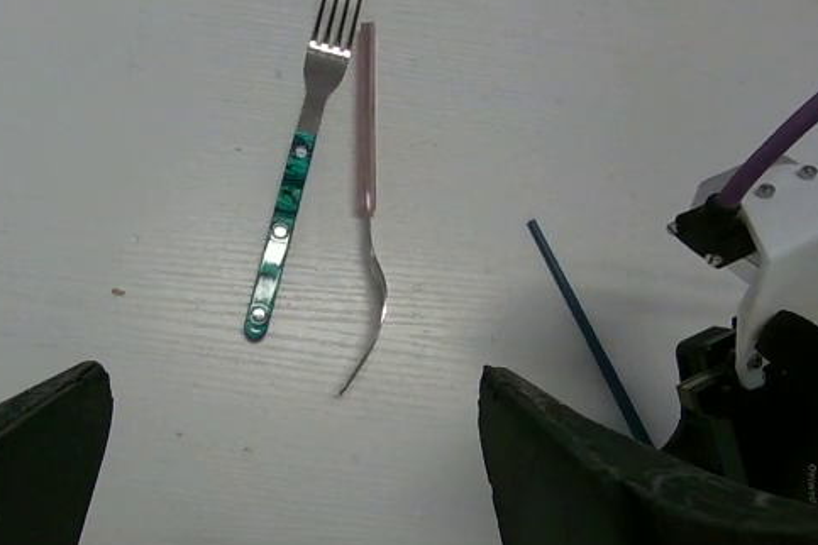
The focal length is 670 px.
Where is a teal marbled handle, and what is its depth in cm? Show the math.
Position in the image: (288, 197)
Edge pixels: (252, 341), (306, 133)
Apparent span = sqrt((306 - 252)^2 + (341 - 133)^2) = 215 px
Actual span: about 11.6 cm
Distance = focal length * actual span / apparent span = 670 * 11.6 / 215 = 36.1 cm
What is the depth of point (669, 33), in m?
0.41
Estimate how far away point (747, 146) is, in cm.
39.6
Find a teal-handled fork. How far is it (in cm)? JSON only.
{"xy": [326, 51], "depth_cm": 38.2}
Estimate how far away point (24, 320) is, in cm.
33.5
